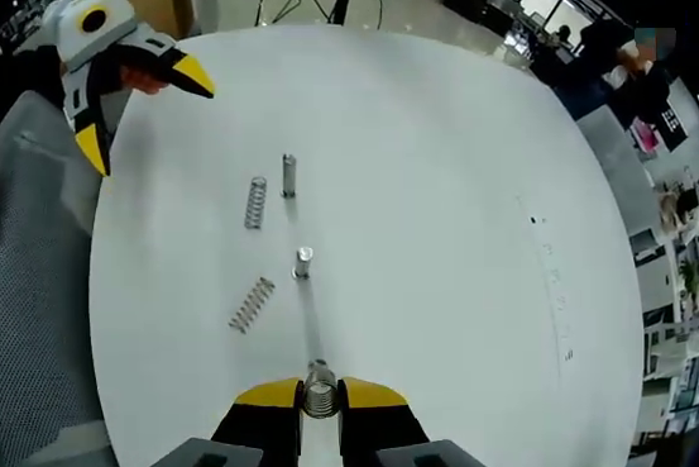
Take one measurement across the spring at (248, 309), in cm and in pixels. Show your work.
Physical size ≈ 5.1 cm
Endpoints: (236, 329), (268, 280)
Size in the image = sqrt((268 - 236)^2 + (329 - 280)^2) = 59 px
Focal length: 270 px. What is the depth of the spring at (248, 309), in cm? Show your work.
Distance from the camera = focal length * physical size / size in the image = 270 * 5.1 / 59 = 23.3 cm
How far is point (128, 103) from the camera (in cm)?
29.2
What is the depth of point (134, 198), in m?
0.247
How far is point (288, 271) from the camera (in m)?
0.239
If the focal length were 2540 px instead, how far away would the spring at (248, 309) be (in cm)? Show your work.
Distance from the camera = focal length * physical size / size in the image = 2540 * 5.1 / 59 = 219.6 cm
